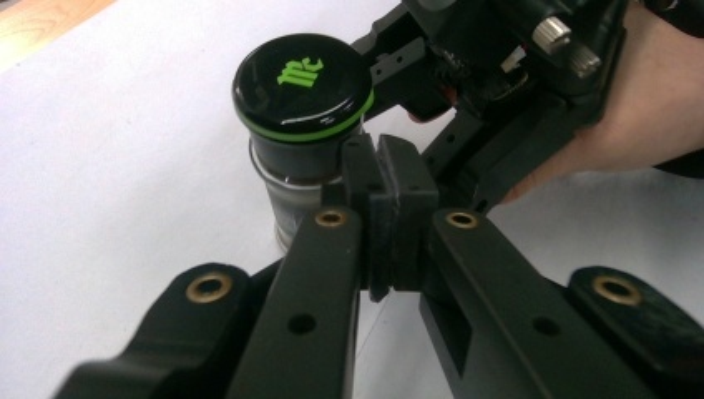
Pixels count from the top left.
**Question:** Depth estimate for pixel (102, 273), please.
**Answer:** 18.2 cm.

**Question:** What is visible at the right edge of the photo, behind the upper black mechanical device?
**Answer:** It is part of a person's hand and wrist.

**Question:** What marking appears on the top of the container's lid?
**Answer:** The top of the lid bears a bright green stylised letter logo.

**Question:** Can you tell if pixel (53, 381) is closer to the camera than the black green-ringed cap at (303, 82)?
**Answer:** No.

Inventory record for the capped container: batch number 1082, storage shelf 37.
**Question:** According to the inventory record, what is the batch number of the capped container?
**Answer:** 1082

**Question:** How far into the scene is pixel (382, 220), counting from the camera?
**Answer:** 8.9 cm.

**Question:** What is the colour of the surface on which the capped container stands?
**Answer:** White

**Question:** I'm wondering how far the black green-ringed cap at (303, 82) is from pixel (382, 220).
**Answer:** 4.8 cm.

